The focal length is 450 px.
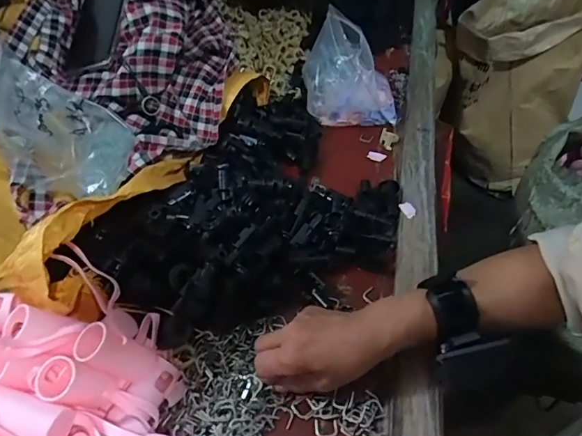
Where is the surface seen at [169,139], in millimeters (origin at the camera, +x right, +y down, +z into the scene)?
(-152, -99, 570)

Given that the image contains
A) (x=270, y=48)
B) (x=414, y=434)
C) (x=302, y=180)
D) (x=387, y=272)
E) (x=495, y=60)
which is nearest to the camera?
(x=414, y=434)

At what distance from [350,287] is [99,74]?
417 millimetres

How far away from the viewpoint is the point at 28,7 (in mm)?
577

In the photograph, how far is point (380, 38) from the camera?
2.645 ft

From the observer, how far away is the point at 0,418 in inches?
12.85

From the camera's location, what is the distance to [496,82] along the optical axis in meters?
1.138

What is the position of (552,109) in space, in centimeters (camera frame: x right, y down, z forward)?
(76.4, -31.7, 127.9)

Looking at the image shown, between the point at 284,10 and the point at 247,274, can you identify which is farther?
the point at 284,10

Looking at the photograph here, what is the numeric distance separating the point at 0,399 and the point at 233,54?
1.587 ft

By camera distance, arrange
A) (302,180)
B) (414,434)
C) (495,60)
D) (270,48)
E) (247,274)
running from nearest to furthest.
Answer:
(414,434), (247,274), (302,180), (270,48), (495,60)

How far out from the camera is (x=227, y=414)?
0.399 metres

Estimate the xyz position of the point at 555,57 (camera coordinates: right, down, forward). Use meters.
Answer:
(0.651, -0.395, 1.072)

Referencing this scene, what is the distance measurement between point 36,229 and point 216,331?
18.3cm

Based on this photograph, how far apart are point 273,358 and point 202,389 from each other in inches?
3.45

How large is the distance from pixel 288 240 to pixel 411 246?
136 mm

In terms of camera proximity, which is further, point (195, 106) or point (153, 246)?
point (195, 106)

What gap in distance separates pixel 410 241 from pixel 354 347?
17.3 centimetres

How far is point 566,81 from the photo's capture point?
117.1cm

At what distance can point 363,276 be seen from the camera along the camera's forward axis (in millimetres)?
492

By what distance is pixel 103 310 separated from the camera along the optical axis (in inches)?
16.30

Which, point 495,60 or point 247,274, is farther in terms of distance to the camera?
point 495,60

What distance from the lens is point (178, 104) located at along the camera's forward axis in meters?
0.615
